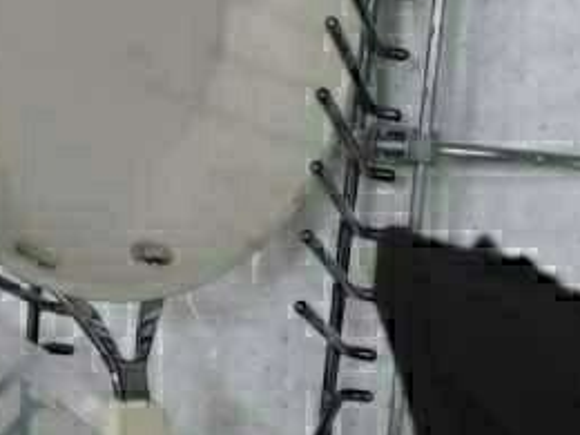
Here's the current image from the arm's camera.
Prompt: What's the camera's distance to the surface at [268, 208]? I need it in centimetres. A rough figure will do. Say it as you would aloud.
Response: Forty-three centimetres.

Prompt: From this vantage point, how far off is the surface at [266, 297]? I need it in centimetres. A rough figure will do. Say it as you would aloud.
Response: Forty-seven centimetres.

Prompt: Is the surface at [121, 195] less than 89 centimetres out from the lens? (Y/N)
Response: Y.

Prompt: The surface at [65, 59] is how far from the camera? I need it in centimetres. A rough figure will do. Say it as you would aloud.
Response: Forty-one centimetres.

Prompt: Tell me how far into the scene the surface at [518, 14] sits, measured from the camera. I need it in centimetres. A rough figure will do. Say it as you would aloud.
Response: Forty-five centimetres.

